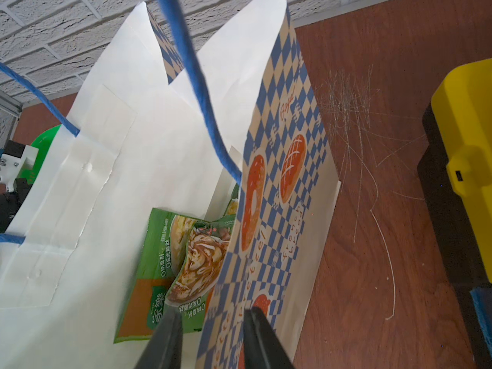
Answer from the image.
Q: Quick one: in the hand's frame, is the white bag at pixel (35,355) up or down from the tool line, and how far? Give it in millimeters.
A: down 118
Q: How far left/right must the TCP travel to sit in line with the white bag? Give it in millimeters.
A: left 142
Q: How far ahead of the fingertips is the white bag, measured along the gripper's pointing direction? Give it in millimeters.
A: 60
